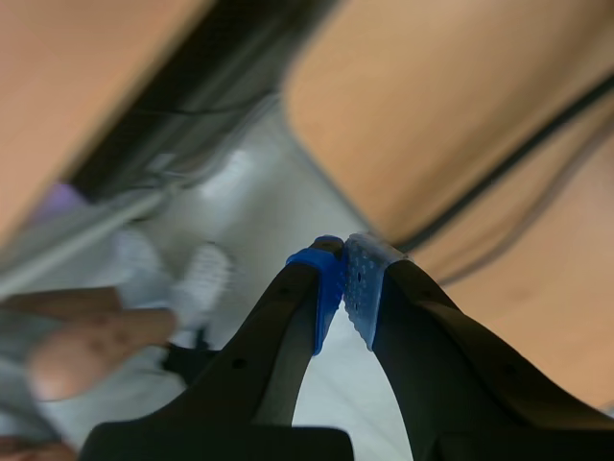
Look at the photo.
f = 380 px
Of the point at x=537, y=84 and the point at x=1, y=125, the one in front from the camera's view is the point at x=537, y=84.
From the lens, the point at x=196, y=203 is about 114 cm away.
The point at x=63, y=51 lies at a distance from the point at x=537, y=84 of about 39 cm.
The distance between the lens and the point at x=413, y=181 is 32 cm.
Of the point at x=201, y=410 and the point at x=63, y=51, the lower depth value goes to the point at x=201, y=410.
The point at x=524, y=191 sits 32 cm from the camera.
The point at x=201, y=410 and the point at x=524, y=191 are 33 cm apart.
